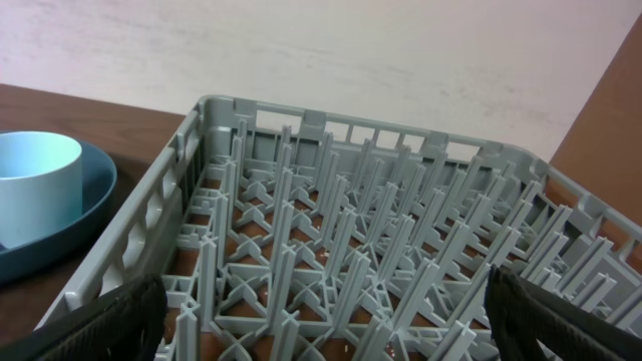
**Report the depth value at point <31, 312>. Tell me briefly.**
That's 23.8 centimeters.

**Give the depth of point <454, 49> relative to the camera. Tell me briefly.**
The depth is 55.8 centimeters.

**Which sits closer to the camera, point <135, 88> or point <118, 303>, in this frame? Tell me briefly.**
Point <118, 303> is closer.

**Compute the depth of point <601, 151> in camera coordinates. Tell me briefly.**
Maybe 57.3 centimeters.

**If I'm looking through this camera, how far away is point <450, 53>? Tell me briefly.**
I'd say 56.0 centimeters.

